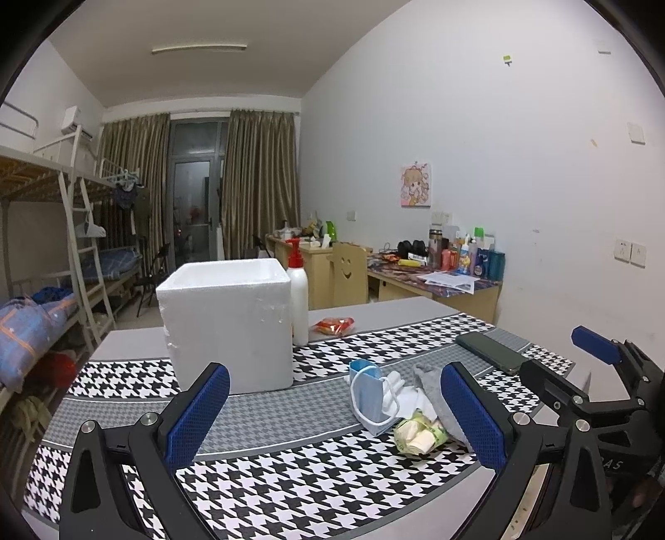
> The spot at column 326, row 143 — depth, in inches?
109.7 in
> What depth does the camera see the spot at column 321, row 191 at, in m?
3.047 m
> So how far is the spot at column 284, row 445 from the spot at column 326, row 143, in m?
3.218 m
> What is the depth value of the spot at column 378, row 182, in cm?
200.7 cm
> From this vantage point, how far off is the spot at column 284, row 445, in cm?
24.1 cm
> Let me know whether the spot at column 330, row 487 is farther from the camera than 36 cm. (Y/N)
N
